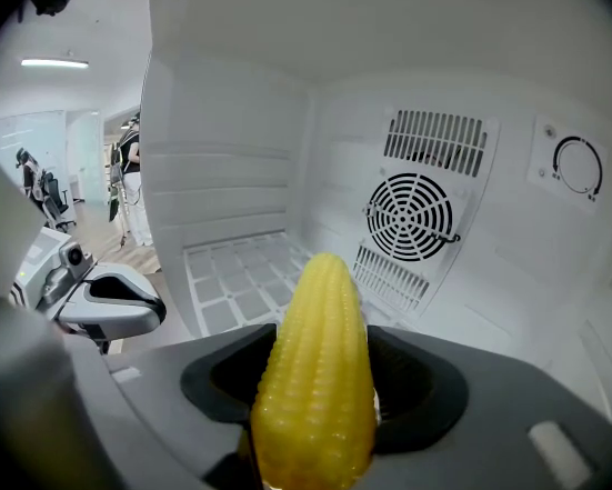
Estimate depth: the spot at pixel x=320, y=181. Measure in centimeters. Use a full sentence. In this image, the depth of the spot at pixel x=320, y=181 is roughly 23.5 centimeters.
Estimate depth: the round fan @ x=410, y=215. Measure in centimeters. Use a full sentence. In this image, the depth of the round fan @ x=410, y=215 is roughly 14.5 centimeters.
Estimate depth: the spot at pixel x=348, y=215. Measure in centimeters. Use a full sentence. In this image, the depth of the spot at pixel x=348, y=215 is roughly 20.9 centimeters.
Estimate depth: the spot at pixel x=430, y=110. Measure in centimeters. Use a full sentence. In this image, the depth of the spot at pixel x=430, y=110 is roughly 10.5 centimeters.
